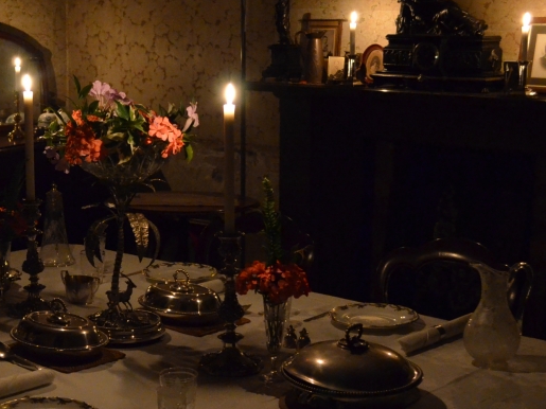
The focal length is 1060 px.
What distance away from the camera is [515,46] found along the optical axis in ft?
13.0

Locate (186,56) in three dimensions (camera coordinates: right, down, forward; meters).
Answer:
(-0.41, -0.70, 5.04)

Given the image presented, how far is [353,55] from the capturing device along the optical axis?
13.8ft

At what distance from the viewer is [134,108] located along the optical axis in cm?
230

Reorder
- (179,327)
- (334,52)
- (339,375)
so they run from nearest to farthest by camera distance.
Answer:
(339,375) → (179,327) → (334,52)

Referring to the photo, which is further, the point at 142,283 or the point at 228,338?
the point at 142,283

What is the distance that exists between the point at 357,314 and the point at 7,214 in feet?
2.80

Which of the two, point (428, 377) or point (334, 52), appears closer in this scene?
point (428, 377)

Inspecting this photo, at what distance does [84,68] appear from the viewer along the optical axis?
542cm

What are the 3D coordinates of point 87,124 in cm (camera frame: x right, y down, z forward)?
(-39, -17, 219)

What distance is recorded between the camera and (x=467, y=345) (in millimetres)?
2182

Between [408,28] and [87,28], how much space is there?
6.42 feet

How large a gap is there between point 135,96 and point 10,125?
0.66 m

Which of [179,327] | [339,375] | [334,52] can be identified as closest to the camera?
[339,375]

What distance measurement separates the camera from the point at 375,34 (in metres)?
4.37

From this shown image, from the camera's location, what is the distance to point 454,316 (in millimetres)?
4263

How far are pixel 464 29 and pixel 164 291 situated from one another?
1952mm

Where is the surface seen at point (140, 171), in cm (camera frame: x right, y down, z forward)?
(-28, -7, 226)

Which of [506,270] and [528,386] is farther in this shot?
[506,270]

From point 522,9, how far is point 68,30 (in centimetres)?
247

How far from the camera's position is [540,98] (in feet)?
12.1

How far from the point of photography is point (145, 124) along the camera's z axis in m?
2.24

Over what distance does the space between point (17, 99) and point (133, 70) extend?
589 millimetres
